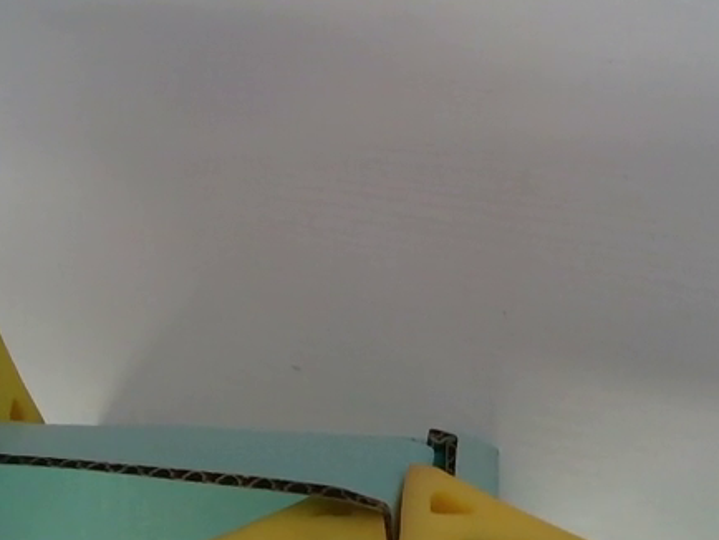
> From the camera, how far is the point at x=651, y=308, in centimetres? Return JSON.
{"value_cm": 19.4}
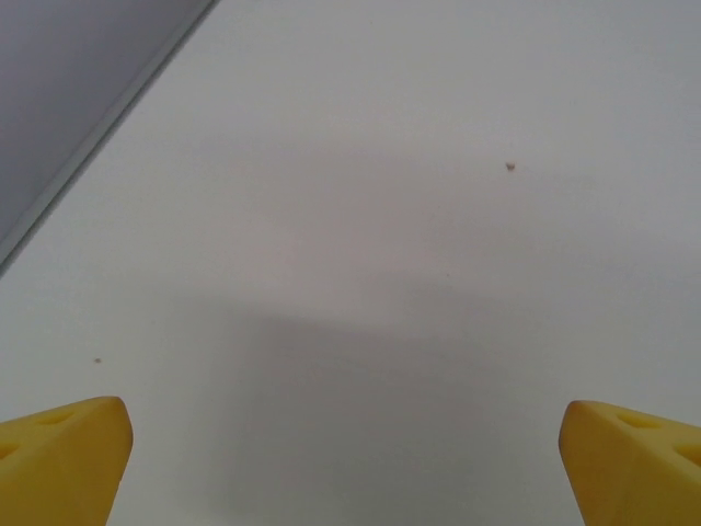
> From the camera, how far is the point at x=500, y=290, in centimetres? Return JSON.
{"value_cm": 17.3}
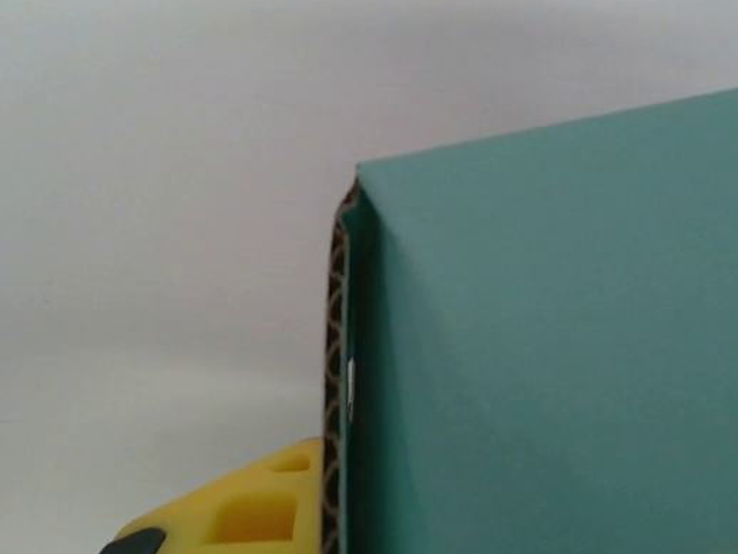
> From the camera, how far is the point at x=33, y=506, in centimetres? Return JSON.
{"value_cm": 19.0}
